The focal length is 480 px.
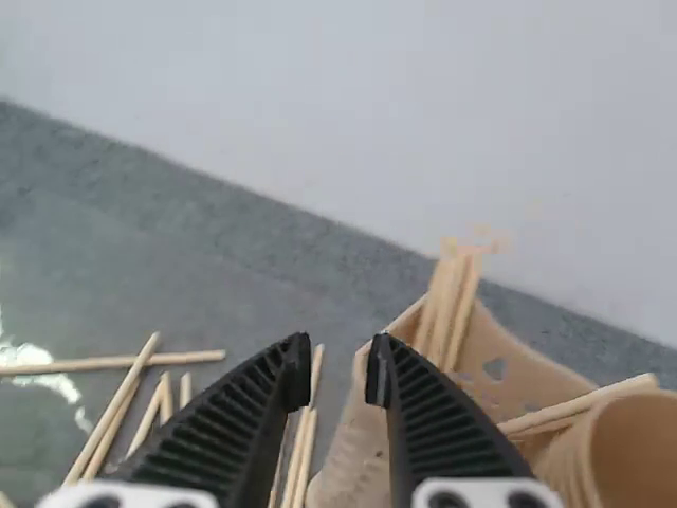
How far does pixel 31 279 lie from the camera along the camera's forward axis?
1.135 feet

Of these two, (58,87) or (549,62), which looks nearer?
(549,62)

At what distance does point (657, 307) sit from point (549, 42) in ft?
0.857

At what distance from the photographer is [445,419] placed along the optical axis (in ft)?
0.311

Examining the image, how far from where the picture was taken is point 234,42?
1.339 feet

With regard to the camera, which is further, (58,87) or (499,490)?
(58,87)

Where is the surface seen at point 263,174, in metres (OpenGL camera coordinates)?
(-0.087, 0.082, -0.489)

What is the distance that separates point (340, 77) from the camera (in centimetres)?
39.7

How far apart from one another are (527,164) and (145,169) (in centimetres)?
34.3

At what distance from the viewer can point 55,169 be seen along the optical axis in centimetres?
42.7

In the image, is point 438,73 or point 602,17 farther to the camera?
point 438,73

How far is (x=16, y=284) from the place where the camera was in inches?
13.44

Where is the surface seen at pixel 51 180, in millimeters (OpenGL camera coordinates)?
(-259, 65, -417)

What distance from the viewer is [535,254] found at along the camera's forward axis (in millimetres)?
442

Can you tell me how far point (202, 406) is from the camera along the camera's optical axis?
94 mm

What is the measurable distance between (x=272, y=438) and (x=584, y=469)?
102mm

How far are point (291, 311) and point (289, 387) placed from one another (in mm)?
264

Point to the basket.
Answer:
(498, 372)
